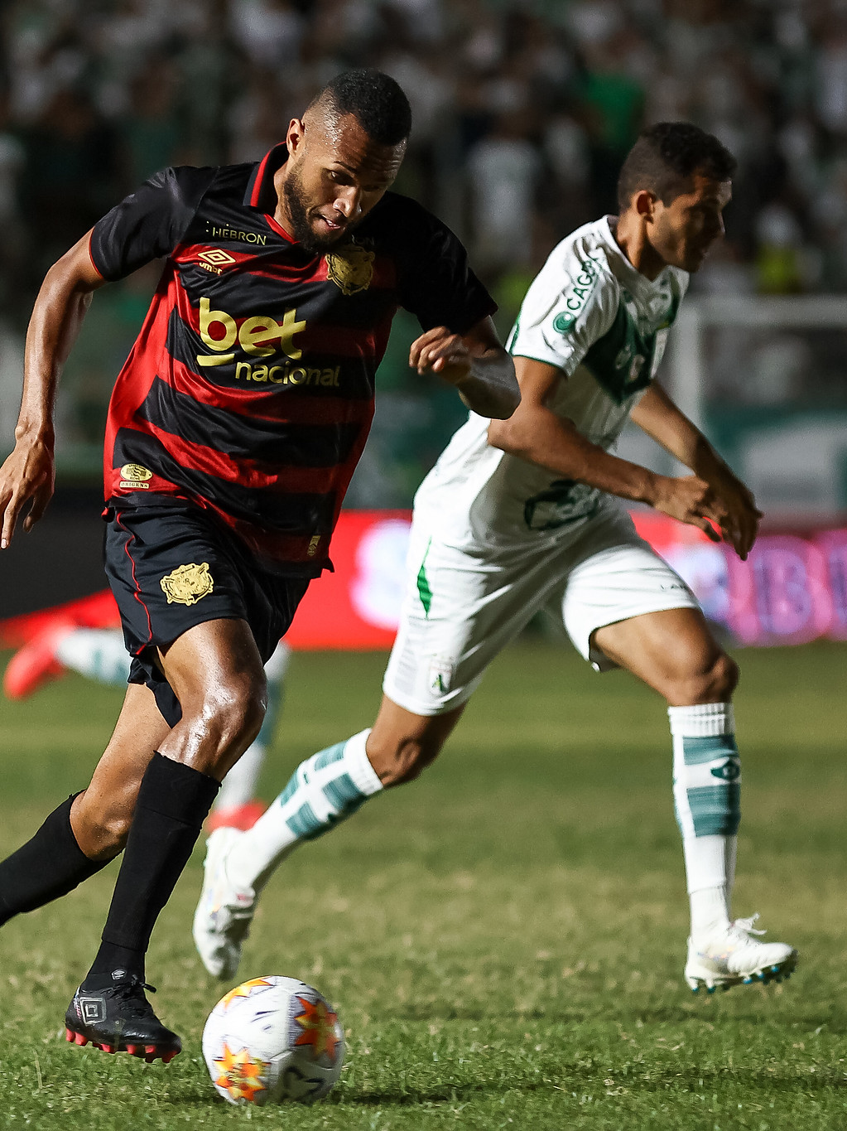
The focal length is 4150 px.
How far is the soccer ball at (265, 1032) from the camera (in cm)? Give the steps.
Endpoints: (202, 1040), (343, 1040)
Real span ~ 28.5 cm
Span in the image = 343 - 202 = 141 px
Distance = focal length * real span / span in the image = 4150 * 28.5 / 141 = 838.8 cm
